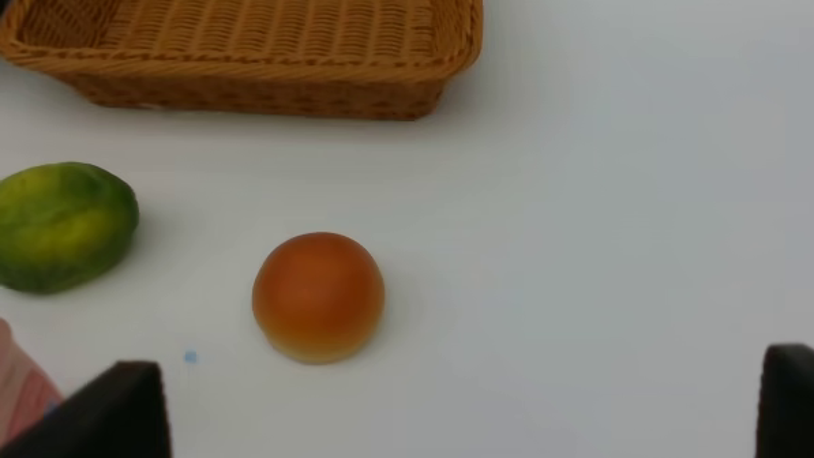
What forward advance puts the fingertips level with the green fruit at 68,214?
Around 27.8 cm
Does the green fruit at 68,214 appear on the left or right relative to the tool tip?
Left
